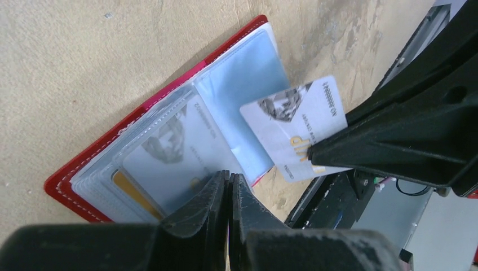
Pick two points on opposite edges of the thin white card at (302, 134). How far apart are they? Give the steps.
Real size ≈ 5.3 cm
Endpoints: (264, 147), (346, 120)
Size in pixels = √((346 - 264)² + (147 - 120)²) = 86 px
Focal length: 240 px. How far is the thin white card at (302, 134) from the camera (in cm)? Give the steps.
Depth = focal length × real size / size in pixels = 240 × 5.3 / 86 = 14.8 cm
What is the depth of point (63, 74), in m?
0.105
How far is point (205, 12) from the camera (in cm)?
14.2
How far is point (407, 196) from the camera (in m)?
0.555
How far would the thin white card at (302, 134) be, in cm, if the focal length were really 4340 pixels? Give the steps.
Depth = focal length × real size / size in pixels = 4340 × 5.3 / 86 = 267.5 cm
